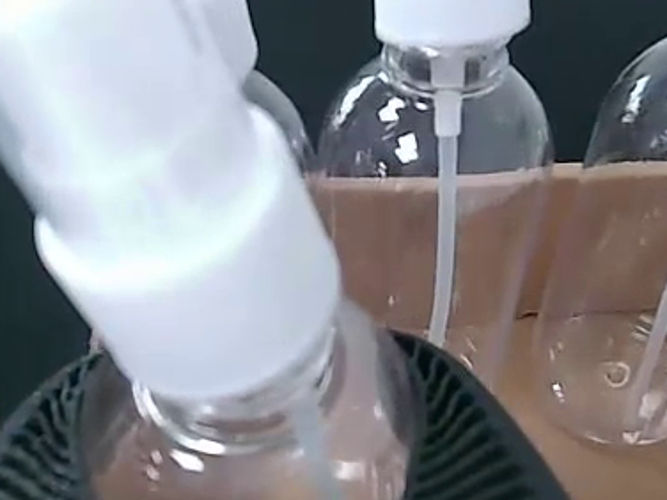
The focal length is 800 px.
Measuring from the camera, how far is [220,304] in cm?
7.8

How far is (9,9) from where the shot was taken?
0.058 m

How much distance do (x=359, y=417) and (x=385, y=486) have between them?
0.43 inches

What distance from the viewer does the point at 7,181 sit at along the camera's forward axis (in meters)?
0.261

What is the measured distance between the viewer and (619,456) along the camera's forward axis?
19.3cm

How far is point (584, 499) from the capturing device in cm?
18.5

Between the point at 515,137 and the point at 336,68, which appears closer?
the point at 515,137

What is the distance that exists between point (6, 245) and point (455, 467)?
0.183 m

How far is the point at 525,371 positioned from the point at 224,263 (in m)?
0.151

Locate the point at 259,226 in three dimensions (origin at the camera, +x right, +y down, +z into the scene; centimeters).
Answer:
(-0.7, -0.2, 7.6)

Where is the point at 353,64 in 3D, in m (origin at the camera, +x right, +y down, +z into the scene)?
(0.007, -0.068, 0.296)

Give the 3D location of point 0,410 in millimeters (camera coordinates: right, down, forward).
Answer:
(-85, 41, 203)

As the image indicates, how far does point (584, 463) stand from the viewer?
0.629ft

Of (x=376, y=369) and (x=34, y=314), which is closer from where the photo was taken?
(x=376, y=369)

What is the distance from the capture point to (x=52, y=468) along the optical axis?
96mm

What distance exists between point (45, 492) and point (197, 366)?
28 millimetres

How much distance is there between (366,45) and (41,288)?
0.150m

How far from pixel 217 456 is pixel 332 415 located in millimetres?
15

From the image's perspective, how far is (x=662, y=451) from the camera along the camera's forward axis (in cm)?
19.3

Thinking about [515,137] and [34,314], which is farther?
[34,314]

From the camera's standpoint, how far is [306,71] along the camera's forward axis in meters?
0.293
